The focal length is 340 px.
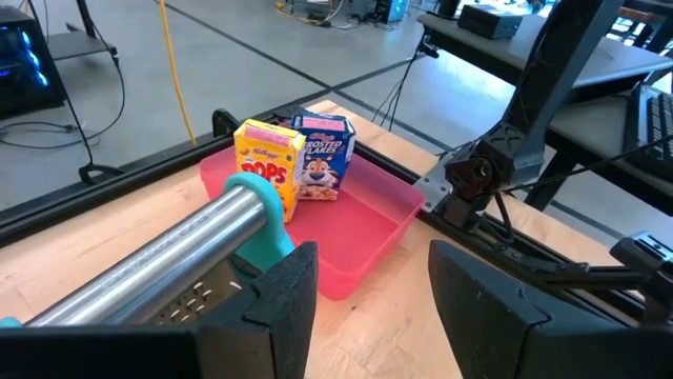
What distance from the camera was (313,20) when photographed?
414.9cm

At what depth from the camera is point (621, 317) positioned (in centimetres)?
41.9

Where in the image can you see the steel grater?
[158,253]

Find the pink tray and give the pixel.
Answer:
(380, 227)

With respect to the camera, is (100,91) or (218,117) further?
(100,91)

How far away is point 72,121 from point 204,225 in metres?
2.333

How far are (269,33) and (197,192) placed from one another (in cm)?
359.7

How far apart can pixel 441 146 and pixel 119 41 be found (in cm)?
275.2

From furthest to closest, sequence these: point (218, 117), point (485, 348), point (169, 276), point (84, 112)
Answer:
point (84, 112)
point (218, 117)
point (169, 276)
point (485, 348)

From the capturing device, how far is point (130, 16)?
10.812ft

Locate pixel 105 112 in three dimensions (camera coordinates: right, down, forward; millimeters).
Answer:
(-1403, -487, 2025)

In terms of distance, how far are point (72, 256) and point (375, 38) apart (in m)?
4.258

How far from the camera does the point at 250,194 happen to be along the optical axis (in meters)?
0.159

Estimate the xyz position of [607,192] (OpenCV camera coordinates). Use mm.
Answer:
(1784, -8, 2243)

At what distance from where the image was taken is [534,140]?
383mm

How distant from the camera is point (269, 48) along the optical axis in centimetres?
326.6

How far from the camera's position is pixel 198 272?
136 mm

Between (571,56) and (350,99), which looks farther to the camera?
(350,99)

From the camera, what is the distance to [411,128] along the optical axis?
8.058ft
